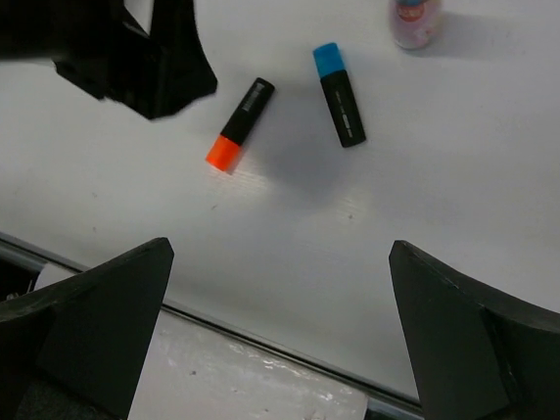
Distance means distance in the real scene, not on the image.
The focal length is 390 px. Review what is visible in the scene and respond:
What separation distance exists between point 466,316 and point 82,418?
92mm

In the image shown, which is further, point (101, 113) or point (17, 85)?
point (17, 85)

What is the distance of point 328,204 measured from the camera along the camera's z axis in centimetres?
37.1

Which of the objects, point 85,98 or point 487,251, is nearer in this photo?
point 487,251

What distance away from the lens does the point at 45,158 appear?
0.503 m

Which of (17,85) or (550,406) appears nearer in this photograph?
(550,406)

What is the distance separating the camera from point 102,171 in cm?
46.9

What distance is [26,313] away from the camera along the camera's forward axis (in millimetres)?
79

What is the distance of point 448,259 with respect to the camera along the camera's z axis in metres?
0.329

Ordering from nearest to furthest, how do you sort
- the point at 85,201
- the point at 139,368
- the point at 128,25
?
the point at 139,368, the point at 128,25, the point at 85,201

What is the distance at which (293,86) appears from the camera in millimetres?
396

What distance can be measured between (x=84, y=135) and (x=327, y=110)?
310mm

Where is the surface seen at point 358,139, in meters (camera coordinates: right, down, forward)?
(0.074, -0.066, 0.358)

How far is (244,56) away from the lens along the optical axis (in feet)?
1.377

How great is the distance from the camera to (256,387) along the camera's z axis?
37.0 centimetres

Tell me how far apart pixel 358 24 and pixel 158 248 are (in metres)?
0.335

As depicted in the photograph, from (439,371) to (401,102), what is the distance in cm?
30.5

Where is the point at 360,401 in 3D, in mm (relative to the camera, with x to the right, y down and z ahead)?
(71, 169, 337)

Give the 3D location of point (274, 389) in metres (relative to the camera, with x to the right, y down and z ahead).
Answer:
(-0.005, 0.168, 0.364)

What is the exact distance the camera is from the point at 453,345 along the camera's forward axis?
0.294 feet

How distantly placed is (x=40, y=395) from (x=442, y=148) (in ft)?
1.112

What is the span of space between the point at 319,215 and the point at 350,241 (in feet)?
0.128

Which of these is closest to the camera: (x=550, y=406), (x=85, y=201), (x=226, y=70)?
(x=550, y=406)
